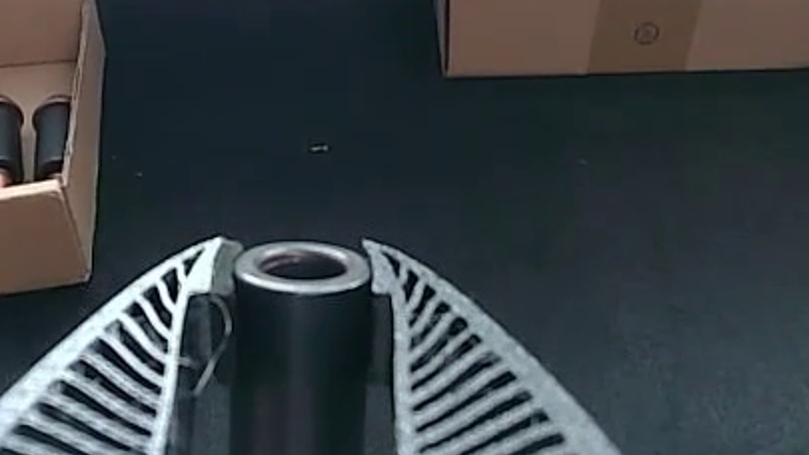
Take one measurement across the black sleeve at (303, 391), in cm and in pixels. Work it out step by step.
True size ≈ 1.9 cm
Opposite edges: (230, 387), (366, 395)
Size in pixels = sqrt((366 - 230)^2 + (395 - 387)^2) = 136 px
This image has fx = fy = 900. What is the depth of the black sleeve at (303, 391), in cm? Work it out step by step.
Depth = focal length * true size / size in pixels = 900 * 1.9 / 136 = 12.6 cm
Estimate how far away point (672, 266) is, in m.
0.30
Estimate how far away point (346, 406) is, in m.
0.12
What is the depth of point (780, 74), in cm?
39.0
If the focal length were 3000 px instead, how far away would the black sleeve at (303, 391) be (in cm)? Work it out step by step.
Depth = focal length * true size / size in pixels = 3000 * 1.9 / 136 = 41.9 cm
